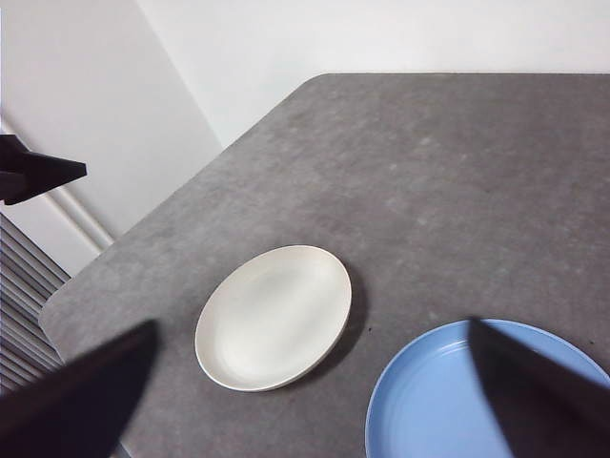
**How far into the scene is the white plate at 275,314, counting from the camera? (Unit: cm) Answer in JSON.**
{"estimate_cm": 53.0}

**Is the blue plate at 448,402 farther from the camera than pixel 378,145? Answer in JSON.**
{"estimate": false}

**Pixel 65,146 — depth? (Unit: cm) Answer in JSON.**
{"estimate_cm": 121.0}

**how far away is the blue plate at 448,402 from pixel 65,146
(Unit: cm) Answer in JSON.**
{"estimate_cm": 122.2}

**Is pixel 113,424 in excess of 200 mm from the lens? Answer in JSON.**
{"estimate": false}

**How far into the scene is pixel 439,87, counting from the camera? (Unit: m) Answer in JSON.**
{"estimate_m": 0.785}

